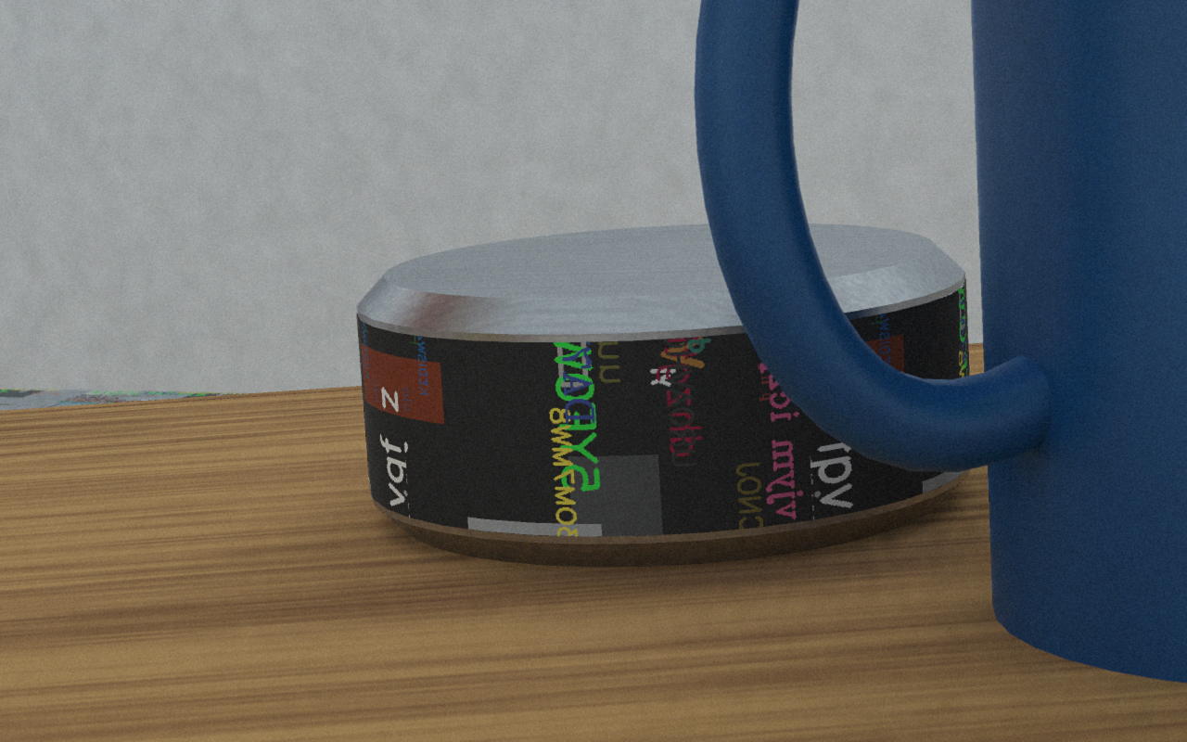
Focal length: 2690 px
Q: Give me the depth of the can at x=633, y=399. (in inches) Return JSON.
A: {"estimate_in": 13.3}
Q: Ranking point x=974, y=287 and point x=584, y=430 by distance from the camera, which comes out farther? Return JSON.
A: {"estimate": "point x=974, y=287"}
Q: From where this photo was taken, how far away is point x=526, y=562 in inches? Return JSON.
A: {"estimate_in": 13.8}
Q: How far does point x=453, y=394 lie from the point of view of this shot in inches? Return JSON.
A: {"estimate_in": 13.7}
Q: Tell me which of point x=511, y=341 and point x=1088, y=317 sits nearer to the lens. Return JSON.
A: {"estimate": "point x=1088, y=317"}
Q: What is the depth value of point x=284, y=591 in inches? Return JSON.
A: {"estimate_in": 13.5}
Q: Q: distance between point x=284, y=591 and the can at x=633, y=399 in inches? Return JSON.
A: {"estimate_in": 2.0}
